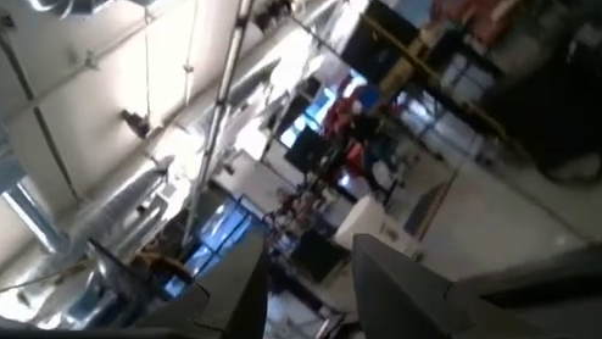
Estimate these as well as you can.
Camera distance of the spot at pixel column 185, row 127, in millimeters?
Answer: 4557 millimeters
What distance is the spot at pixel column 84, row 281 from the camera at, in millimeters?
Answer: 4381 millimeters
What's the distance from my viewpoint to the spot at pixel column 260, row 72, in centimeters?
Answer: 483 centimeters
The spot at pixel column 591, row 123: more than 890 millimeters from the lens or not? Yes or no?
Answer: Yes
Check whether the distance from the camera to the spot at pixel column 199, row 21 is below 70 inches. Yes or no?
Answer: No
